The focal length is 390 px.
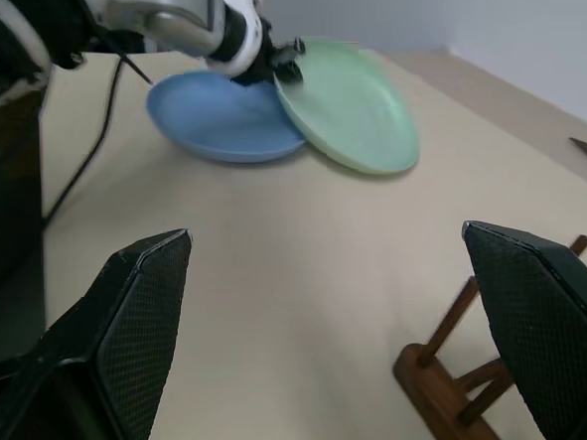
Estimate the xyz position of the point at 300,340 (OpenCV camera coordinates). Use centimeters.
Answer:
(0.5, 7.8, 25.6)

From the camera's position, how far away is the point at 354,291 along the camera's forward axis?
0.960 ft

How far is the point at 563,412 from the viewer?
0.066 m

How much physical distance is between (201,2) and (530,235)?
258mm

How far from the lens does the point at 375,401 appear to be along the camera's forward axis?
23.3 cm

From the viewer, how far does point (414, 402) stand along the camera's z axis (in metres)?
0.232

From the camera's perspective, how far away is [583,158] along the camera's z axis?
534 millimetres

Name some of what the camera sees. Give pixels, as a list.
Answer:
- blue plate (220, 118)

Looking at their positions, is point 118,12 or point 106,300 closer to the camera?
point 106,300

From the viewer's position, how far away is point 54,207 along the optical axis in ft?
1.009

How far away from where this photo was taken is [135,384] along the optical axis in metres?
0.066

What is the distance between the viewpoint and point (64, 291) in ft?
0.852

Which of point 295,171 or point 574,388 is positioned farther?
point 295,171

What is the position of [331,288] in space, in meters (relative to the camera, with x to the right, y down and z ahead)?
(0.028, 0.051, 0.291)

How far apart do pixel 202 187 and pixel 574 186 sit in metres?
0.439

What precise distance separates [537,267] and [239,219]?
277mm

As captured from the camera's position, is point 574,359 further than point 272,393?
No
